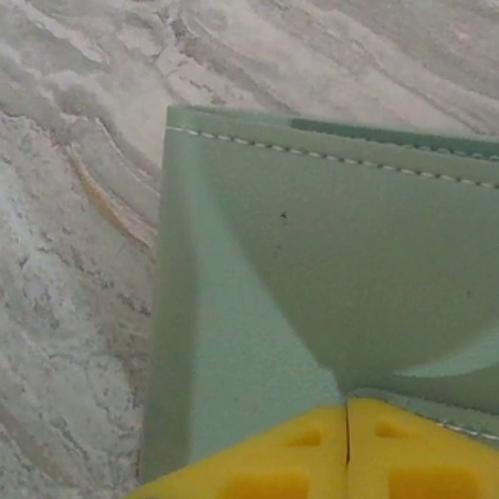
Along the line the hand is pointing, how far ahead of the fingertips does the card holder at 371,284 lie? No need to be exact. Estimated 10 millimeters.
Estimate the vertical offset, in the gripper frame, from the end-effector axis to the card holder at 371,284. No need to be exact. Move the gripper 22 millimeters up.
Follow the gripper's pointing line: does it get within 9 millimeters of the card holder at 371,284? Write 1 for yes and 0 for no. 0
